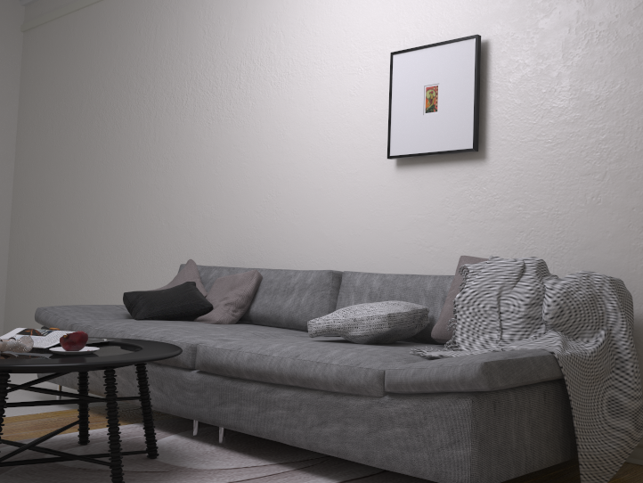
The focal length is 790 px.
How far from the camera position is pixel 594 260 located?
3329 mm

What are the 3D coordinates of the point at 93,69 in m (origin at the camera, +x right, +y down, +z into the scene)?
(-1.89, -1.43, 6.74)

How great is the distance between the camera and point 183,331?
3.78 m

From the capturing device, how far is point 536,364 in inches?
100

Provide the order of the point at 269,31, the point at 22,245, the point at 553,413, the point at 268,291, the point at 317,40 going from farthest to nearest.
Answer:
the point at 22,245
the point at 269,31
the point at 317,40
the point at 268,291
the point at 553,413

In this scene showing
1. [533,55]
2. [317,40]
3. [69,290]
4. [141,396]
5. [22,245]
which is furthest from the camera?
[22,245]

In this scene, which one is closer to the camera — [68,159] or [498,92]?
[498,92]

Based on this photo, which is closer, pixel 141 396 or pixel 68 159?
pixel 141 396

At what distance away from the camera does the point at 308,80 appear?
15.6ft

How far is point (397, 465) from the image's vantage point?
2591mm

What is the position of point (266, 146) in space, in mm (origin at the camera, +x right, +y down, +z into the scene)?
(-342, -599, 5015)

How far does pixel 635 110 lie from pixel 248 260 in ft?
8.78

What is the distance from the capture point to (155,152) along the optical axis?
19.6 feet

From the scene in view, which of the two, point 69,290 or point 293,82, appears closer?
point 293,82

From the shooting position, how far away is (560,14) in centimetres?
350

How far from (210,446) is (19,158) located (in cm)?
518

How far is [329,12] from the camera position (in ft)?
15.3

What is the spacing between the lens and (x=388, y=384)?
2617 mm

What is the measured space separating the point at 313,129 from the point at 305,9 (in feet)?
2.50

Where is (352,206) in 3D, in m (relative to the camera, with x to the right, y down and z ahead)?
(0.17, -0.20, 4.43)

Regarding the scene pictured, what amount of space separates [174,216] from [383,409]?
135 inches

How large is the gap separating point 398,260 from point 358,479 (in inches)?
60.0

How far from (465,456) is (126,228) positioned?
433 centimetres
